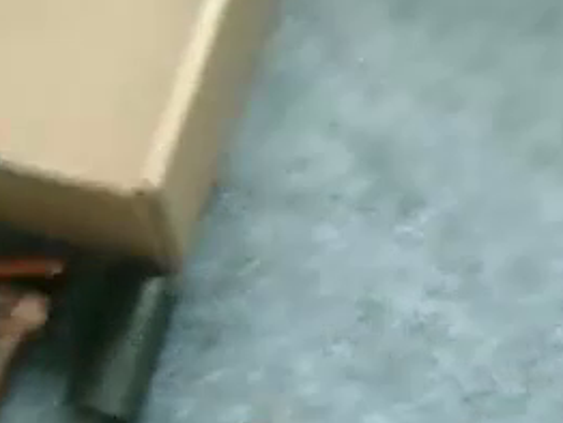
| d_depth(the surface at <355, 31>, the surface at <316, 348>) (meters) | 0.036 |
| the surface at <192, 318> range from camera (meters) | 0.239 |
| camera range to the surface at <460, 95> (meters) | 0.265 |
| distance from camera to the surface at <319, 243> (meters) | 0.247 |
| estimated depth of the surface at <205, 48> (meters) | 0.210 |
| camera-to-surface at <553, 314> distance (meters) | 0.240 |
